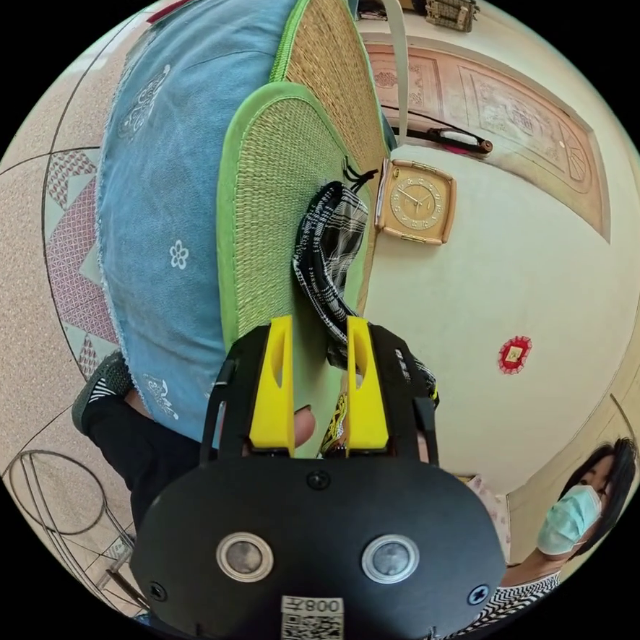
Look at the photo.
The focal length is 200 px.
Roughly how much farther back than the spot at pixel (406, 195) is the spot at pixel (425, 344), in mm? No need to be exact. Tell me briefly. I'd say 306 millimeters.
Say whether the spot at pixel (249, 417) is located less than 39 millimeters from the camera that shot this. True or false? False.
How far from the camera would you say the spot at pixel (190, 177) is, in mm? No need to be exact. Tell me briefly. Around 122 millimeters.
